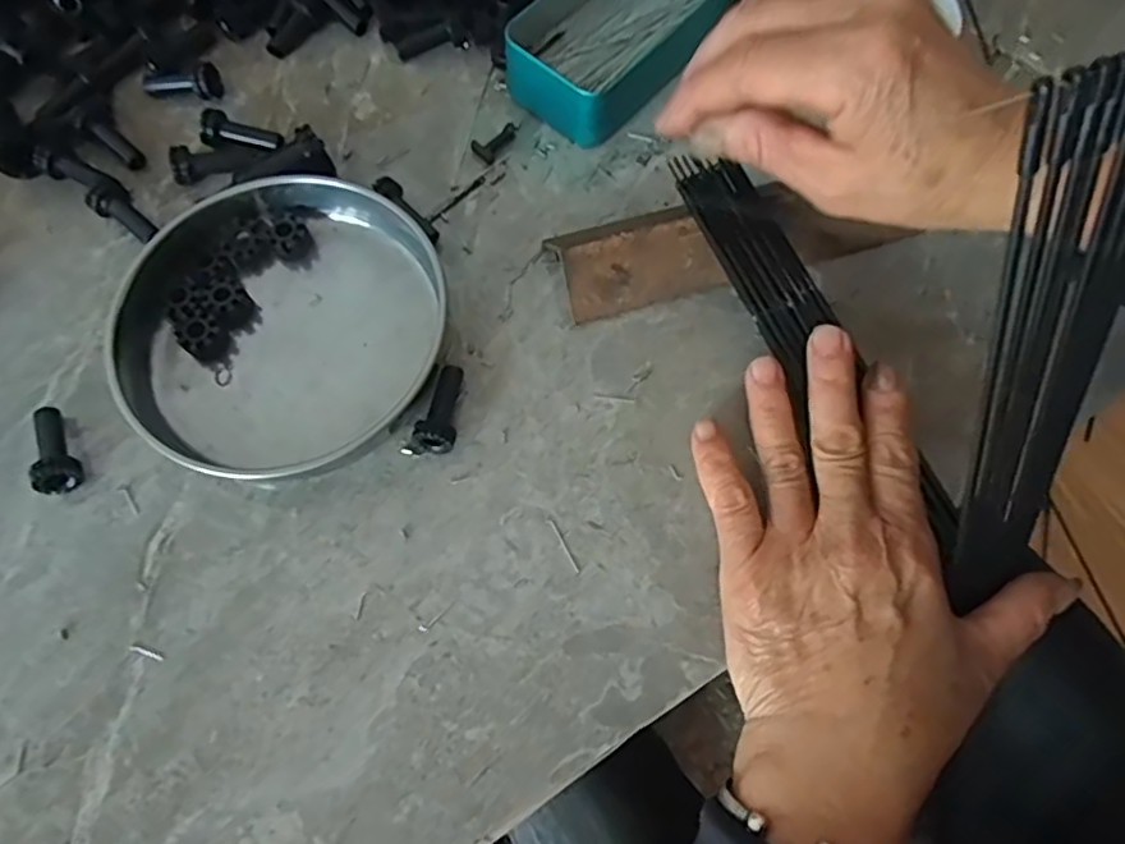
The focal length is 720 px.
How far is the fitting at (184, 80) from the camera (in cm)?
37.8
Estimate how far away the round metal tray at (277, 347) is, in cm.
32.0
